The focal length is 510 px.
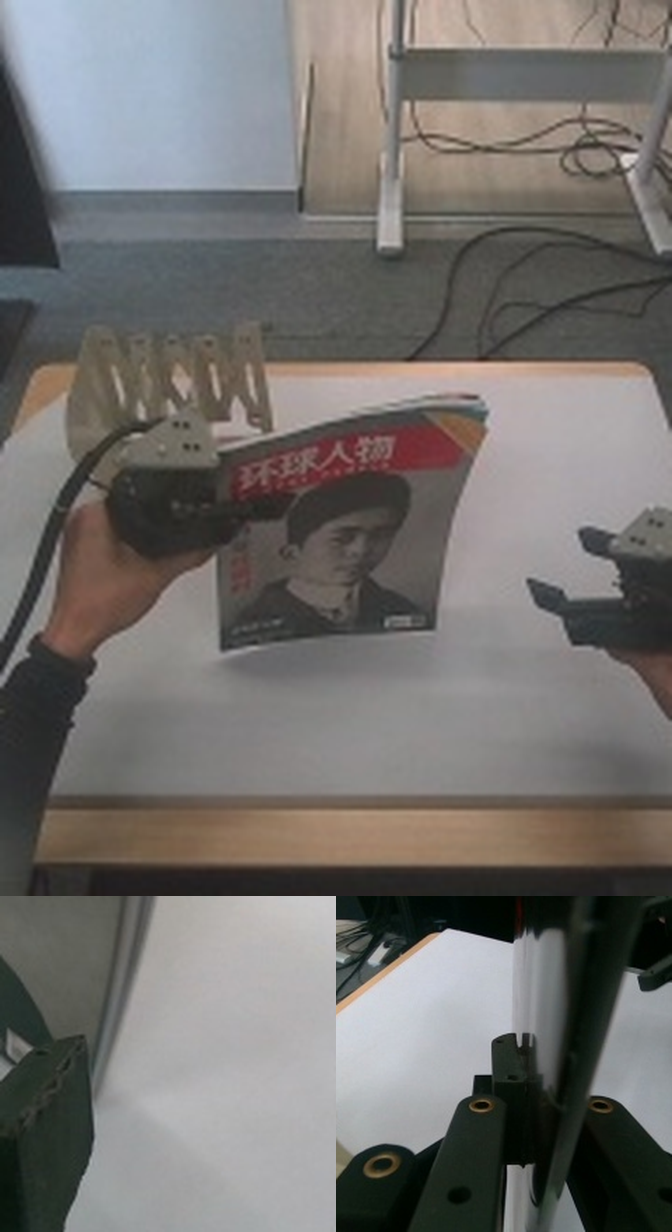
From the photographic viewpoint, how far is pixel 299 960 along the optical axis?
1.035 feet

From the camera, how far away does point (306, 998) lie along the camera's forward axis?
11.61 inches

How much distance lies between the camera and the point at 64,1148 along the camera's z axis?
0.278 feet

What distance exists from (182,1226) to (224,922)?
0.679 ft

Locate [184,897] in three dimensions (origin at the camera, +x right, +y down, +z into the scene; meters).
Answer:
(0.012, -0.119, 0.359)

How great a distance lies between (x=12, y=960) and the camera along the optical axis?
0.211 meters

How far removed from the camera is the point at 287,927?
0.337 metres

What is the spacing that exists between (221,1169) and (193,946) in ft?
0.509

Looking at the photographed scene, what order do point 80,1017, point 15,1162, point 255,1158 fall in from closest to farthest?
point 15,1162 < point 80,1017 < point 255,1158

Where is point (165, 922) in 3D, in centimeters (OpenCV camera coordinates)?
(-0.1, -9.5, 34.0)

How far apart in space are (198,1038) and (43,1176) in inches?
8.11

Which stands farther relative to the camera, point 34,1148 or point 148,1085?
point 148,1085

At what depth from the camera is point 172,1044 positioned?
27.4 cm

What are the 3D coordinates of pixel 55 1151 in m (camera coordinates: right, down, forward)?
(-0.017, 0.013, 0.081)

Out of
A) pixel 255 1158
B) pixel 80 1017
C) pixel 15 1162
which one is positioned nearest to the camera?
pixel 15 1162

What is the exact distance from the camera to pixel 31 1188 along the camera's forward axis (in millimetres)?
72

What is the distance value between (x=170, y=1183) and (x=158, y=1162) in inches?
0.45

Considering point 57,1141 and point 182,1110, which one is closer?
point 57,1141

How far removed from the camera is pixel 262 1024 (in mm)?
283

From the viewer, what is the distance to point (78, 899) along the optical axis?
0.168 m

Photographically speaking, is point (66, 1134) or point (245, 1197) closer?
point (66, 1134)

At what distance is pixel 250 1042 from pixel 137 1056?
61 mm

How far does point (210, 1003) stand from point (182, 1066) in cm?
4.9
